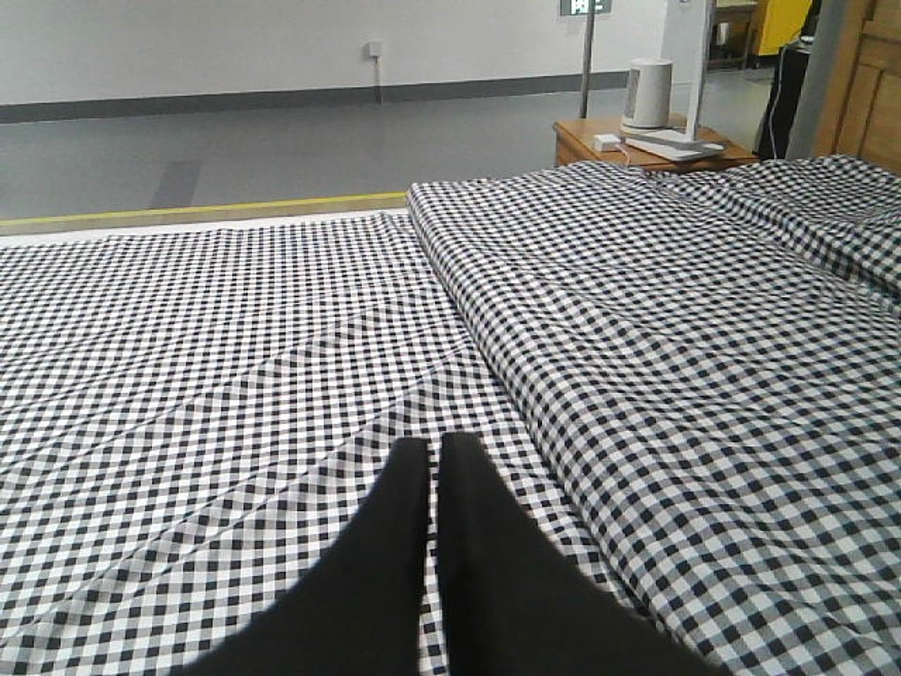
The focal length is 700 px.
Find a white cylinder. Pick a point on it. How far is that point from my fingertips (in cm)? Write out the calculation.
Where the fingertips would meet: at (439, 480), depth ~ 12.0 cm
White cylinder: at (649, 88), depth ~ 193.5 cm
Forward = object depth - fingertip depth = 193.5 - 12.0 = 181.5 cm
Right of the fingertips ~ 58.3 cm
Down from the fingertips ~ -63.2 cm
Distance = sqrt(forward**2 + right**2 + down**2) = sqrt(181.5**2 + 58.3**2 + (-63.2)**2) = 200.8 cm
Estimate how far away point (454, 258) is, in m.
1.118
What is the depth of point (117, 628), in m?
0.596
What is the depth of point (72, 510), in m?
0.721
